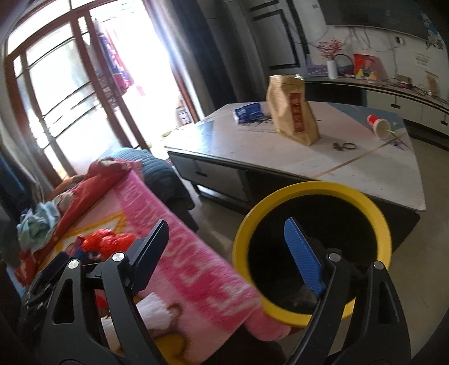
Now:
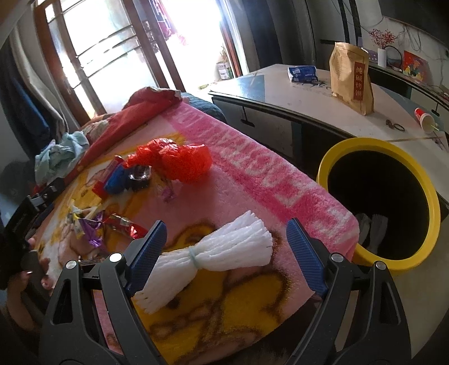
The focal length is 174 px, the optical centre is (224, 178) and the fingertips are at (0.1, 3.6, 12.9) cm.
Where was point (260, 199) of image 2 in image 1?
[170, 278]
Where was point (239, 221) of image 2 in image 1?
[144, 300]
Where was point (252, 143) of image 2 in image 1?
[172, 224]
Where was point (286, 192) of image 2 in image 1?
[189, 271]
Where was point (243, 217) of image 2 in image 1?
[146, 297]
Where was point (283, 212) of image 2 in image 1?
[184, 289]
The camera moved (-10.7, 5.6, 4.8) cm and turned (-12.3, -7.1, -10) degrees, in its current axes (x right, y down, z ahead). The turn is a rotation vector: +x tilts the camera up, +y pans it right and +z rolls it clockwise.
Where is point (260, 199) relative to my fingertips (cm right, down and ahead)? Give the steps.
Match in image 1: (170, 278)
Lens distortion: too large to triangulate
Depth ≈ 18.9 cm
Right of the camera = (x - centre x) · depth / focal length = (260 - 224) · 18.9 / 174 = 3.9 cm
Down from the camera = (y - centre y) · depth / focal length = (199 - 178) · 18.9 / 174 = 2.3 cm
Offset = (right, down, depth) - fingertips = (3.9, 2.3, 18.9) - (0.1, 3.6, 12.9) = (3.8, -1.3, 6.0) cm
Between the fingers? no
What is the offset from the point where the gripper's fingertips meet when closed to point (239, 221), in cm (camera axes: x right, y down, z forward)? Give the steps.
Match in image 1: (144, 300)
Lens distortion: too large to triangulate
Depth ≈ 14.3 cm
Right of the camera = (x - centre x) · depth / focal length = (239 - 224) · 14.3 / 174 = 1.2 cm
Down from the camera = (y - centre y) · depth / focal length = (221 - 178) · 14.3 / 174 = 3.5 cm
Offset = (right, down, depth) - fingertips = (1.2, 3.5, 14.3) - (0.1, 3.6, 12.9) = (1.1, -0.1, 1.4) cm
Between the fingers? maybe
